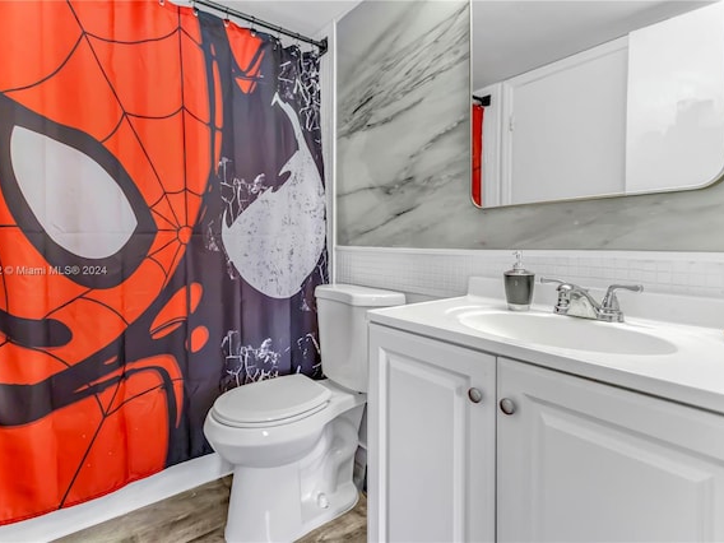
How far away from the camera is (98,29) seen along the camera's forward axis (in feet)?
4.31

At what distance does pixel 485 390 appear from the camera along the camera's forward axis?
759mm

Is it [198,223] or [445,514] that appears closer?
[445,514]

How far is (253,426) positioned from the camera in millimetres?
1237

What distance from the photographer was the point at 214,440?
1.24 meters

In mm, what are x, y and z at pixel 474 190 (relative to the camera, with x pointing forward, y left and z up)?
(1320, -382, 275)

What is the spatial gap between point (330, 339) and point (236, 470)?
1.91 ft

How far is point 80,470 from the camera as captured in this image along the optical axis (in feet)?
4.23

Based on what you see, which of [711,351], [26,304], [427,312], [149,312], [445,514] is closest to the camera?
[711,351]

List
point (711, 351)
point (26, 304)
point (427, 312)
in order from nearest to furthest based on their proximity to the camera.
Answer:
1. point (711, 351)
2. point (427, 312)
3. point (26, 304)

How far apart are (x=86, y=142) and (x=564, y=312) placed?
5.22 ft

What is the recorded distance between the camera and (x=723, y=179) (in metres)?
0.87

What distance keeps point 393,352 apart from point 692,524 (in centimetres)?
58

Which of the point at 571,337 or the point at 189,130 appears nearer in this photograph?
the point at 571,337

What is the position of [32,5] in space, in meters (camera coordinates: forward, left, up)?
(1.20, 1.05, 0.84)

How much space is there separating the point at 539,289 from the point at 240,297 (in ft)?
3.81

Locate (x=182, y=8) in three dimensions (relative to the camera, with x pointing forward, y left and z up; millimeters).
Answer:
(1479, 697, 1022)

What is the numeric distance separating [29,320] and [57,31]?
949 mm

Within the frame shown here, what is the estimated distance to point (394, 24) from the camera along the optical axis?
5.30 feet

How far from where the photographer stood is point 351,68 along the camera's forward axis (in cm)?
184

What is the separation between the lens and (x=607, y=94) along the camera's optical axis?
1024 mm

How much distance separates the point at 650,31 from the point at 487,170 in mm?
502

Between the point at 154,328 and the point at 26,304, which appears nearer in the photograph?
the point at 26,304
